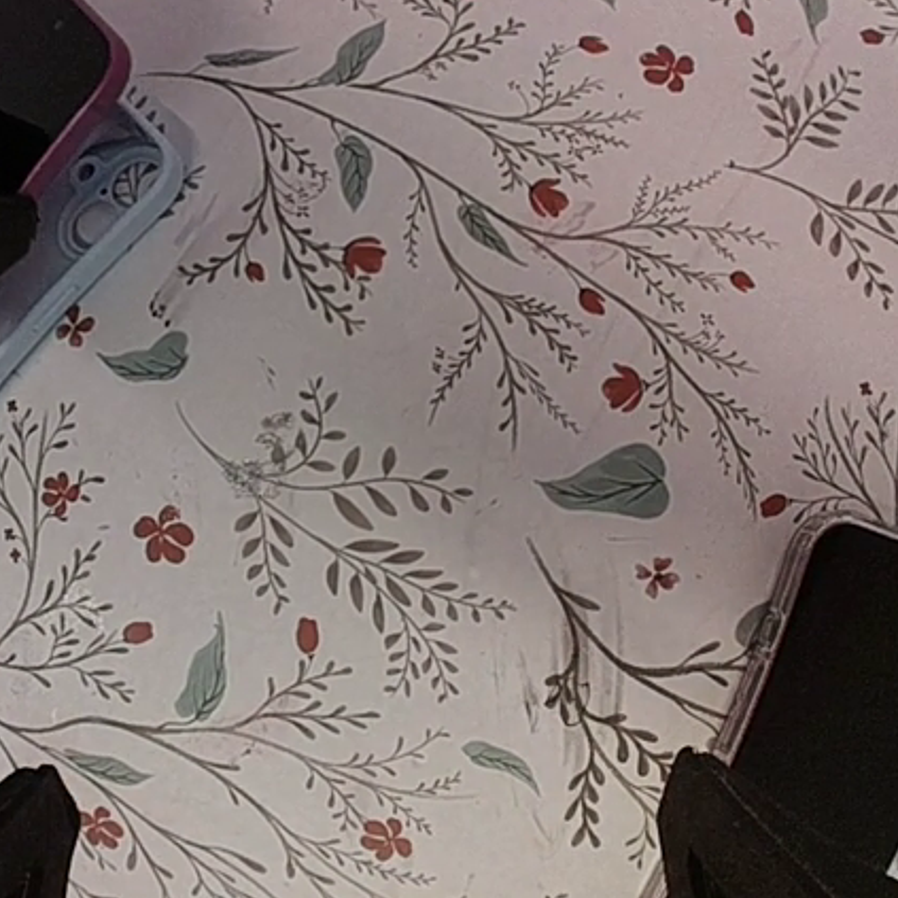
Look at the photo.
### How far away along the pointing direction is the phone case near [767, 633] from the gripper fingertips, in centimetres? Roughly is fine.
7 cm.

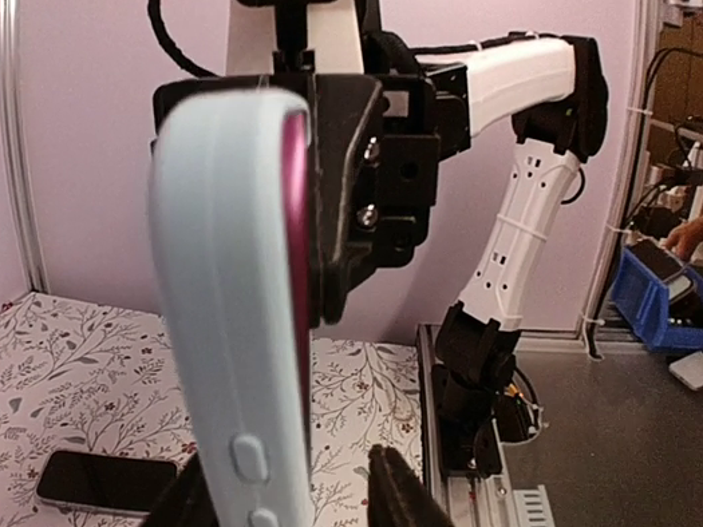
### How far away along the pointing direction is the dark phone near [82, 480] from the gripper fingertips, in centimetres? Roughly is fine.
18 cm.

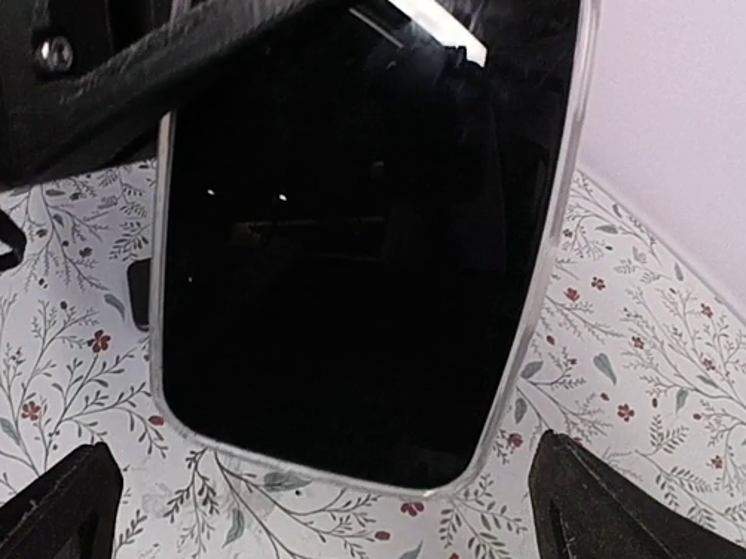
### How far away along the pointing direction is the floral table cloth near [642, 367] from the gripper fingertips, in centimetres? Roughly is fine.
22 cm.

